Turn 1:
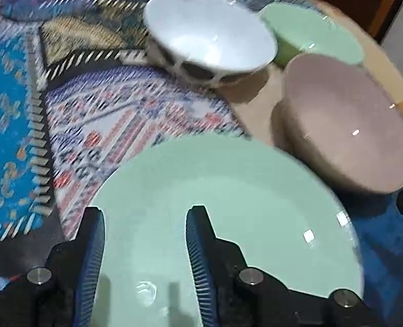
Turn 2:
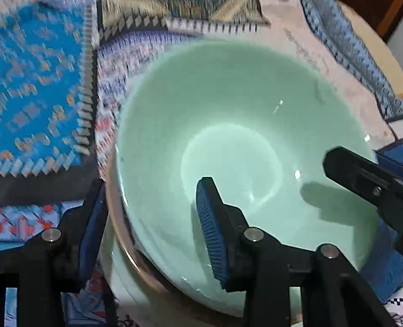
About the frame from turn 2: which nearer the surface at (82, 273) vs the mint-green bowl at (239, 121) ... surface at (82, 273)
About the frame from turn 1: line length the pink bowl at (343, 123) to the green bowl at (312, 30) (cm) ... 17.1
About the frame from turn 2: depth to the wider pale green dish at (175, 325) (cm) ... 12.4
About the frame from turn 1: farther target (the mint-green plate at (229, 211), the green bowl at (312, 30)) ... green bowl
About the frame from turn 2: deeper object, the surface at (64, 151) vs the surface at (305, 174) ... surface at (64, 151)
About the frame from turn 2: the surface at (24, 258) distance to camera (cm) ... 6.1
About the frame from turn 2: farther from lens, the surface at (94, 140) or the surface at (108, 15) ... surface at (108, 15)
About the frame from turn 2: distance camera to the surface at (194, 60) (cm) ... 12.9
